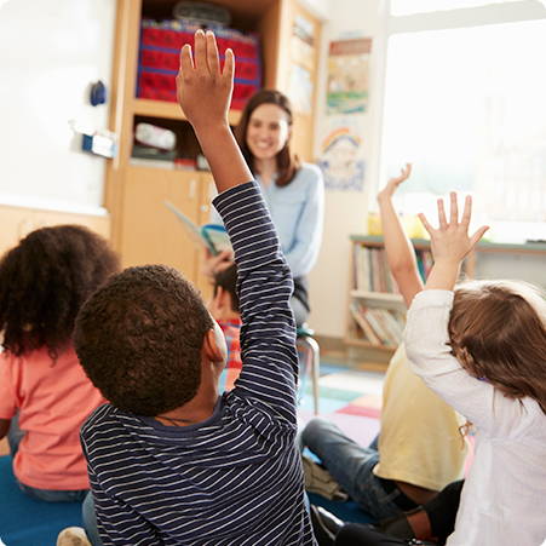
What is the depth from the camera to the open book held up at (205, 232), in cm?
208.6
